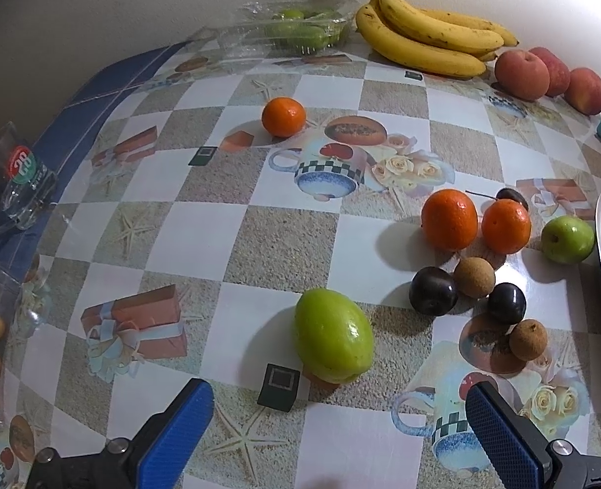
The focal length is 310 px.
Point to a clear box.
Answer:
(293, 30)

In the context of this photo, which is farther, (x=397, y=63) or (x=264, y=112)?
(x=397, y=63)

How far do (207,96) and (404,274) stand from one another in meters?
0.281

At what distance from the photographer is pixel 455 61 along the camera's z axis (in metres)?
0.278

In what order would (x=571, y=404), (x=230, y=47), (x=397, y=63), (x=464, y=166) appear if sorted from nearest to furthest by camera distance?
(x=571, y=404) < (x=464, y=166) < (x=397, y=63) < (x=230, y=47)

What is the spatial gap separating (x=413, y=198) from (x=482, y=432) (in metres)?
0.167

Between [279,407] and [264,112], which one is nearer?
[279,407]

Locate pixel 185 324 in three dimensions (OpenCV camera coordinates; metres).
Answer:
(-0.075, 0.048, 0.180)

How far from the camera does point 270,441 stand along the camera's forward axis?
5.49 inches

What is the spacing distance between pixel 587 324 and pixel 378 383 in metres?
0.171

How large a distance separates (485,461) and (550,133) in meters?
0.340

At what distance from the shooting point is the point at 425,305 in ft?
0.501

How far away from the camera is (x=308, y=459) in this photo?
0.132 metres

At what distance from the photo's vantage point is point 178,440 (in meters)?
0.075

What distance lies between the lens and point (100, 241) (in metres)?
0.226

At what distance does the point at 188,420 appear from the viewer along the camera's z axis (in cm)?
8.3

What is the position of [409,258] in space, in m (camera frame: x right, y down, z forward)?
(0.069, 0.008, 0.186)

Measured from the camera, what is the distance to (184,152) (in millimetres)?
263
